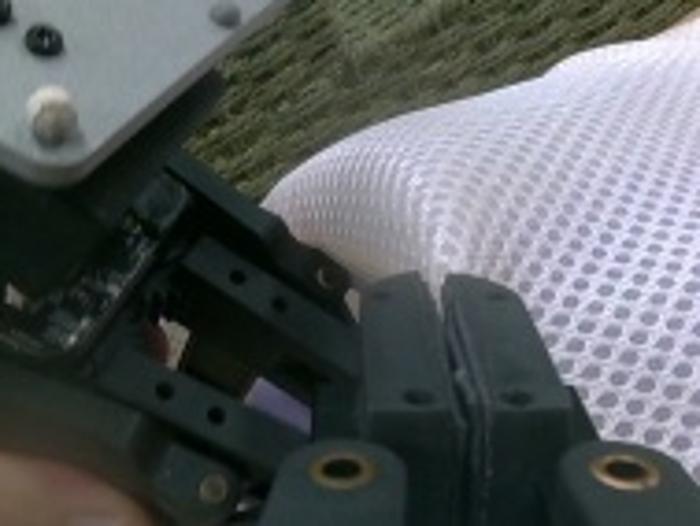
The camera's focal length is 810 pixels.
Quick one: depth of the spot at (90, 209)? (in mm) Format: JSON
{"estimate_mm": 117}
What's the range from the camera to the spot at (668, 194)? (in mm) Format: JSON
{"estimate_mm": 177}
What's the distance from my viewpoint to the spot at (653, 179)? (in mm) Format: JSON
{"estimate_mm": 179}
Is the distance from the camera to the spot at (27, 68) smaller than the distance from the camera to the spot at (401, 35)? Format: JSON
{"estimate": true}
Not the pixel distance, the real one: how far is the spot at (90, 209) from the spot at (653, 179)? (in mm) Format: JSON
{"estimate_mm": 122}
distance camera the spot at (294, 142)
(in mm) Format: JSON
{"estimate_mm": 308}
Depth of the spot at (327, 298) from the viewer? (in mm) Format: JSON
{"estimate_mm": 172}
